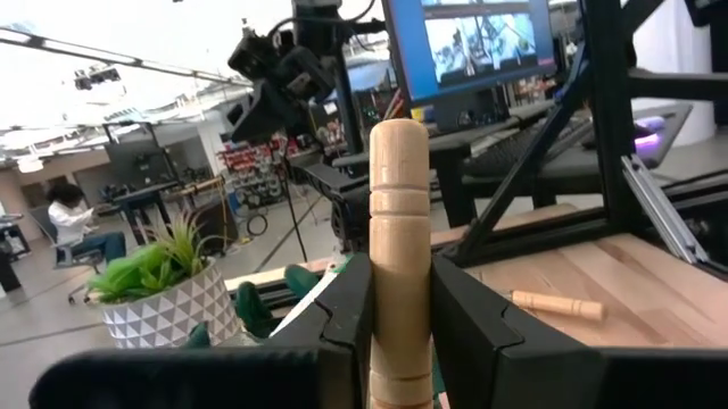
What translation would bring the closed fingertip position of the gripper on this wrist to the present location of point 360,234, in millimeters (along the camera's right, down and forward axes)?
(-21, 20, 432)

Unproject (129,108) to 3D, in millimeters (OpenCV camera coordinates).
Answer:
(-3139, -1313, 4811)

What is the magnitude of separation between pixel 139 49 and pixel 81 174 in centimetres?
201.8

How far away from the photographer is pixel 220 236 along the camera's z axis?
4.225 m

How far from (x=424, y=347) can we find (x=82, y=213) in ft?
15.308

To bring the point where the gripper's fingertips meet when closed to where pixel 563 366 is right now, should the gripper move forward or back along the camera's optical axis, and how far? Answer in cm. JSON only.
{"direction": "back", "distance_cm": 6.7}

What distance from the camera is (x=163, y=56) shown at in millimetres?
4301

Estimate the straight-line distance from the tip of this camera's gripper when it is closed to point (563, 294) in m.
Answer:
0.368

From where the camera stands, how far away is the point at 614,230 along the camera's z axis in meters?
0.501

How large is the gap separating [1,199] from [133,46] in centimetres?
287.7

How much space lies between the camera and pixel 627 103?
0.456 meters

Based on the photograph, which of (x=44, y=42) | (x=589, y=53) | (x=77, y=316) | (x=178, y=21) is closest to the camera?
(x=589, y=53)

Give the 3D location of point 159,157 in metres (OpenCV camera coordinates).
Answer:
(-2.084, -0.509, 3.678)

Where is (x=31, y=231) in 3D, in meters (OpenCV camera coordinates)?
(-4.643, 0.323, 5.034)

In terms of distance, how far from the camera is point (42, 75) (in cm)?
438.4

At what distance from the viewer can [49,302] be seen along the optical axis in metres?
3.871

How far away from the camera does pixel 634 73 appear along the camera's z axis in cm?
61.6

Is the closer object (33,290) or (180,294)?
(180,294)

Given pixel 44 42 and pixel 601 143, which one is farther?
pixel 44 42

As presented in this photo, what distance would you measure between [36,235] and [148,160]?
2.991m

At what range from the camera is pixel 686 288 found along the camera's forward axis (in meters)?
0.359

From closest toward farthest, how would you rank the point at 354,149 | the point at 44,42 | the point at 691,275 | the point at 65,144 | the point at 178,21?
the point at 691,275 → the point at 354,149 → the point at 44,42 → the point at 178,21 → the point at 65,144

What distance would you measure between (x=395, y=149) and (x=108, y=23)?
15.586 ft

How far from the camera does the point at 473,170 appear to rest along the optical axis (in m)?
0.778

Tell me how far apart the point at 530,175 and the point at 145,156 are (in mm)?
3956

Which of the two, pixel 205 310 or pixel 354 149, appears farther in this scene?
pixel 354 149

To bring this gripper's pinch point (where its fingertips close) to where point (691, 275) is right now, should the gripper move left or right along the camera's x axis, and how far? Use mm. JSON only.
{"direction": "right", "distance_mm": 325}
